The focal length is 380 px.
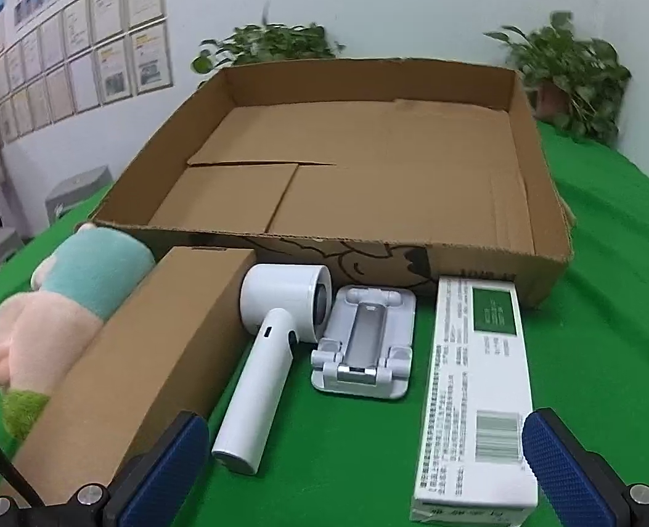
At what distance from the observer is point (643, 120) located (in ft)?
2.274

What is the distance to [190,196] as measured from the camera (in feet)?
1.438

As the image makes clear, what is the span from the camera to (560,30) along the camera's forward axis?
994mm

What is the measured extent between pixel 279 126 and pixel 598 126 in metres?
1.058

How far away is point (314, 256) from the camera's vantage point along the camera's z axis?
30.8 cm

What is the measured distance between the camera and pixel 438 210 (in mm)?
371

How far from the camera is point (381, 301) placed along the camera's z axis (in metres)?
0.305

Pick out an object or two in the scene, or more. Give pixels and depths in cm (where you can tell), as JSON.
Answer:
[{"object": "white folding stand", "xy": [366, 345], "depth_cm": 26.8}, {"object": "white-and-green box", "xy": [477, 385], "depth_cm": 20.9}, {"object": "plush pig", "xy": [61, 306]}, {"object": "long brown carton", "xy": [148, 360], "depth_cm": 22.0}, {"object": "white hair dryer", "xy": [272, 360], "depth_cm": 24.6}]

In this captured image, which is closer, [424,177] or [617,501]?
[617,501]

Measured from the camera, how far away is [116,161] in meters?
1.943

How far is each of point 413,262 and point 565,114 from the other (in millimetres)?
1123

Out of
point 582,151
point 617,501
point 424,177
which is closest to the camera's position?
point 617,501

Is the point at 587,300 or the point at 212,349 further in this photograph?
the point at 587,300

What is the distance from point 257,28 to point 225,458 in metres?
1.563

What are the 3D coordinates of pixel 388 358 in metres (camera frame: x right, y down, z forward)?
(0.044, 0.066, 0.256)

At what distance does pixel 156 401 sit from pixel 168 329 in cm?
5.7

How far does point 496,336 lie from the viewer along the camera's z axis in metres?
0.239

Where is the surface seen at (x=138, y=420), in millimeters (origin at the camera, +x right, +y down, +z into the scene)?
(-108, 85, 184)
